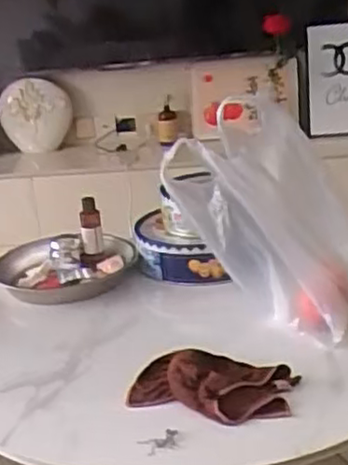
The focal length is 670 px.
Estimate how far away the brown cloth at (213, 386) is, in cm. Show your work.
Endpoints: (132, 383), (291, 410)
Actual span: about 21.5 cm
Span in the image = sqrt((291 - 132)^2 + (410 - 383)^2) = 161 px
Distance = focal length * actual span / span in the image = 670 * 21.5 / 161 = 89.5 cm
